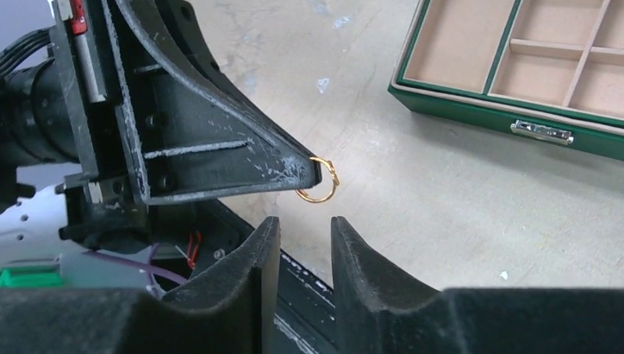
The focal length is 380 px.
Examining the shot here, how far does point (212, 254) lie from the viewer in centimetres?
45.2

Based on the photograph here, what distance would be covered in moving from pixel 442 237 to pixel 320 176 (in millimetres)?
190

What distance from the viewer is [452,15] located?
11.64 inches

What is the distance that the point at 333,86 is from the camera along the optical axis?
0.40 metres

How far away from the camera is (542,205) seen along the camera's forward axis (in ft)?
0.93

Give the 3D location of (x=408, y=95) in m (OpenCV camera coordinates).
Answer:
(0.076, -0.063, 0.294)

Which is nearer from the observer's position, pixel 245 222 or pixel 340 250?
pixel 340 250

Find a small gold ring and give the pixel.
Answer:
(319, 182)

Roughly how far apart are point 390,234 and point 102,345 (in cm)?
33.0

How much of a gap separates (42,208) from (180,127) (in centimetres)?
26.5

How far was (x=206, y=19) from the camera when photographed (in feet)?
1.74

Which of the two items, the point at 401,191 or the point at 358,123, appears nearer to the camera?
the point at 401,191

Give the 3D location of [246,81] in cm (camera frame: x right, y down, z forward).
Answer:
(-8.2, -11.9, 47.1)

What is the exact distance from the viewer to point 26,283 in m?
0.60

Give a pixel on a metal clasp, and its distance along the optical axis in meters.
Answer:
(542, 132), 0.240 meters

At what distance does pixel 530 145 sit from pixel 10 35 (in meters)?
0.64

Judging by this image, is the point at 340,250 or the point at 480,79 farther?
the point at 480,79

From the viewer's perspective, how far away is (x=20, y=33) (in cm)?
51.1

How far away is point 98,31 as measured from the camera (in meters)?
0.16
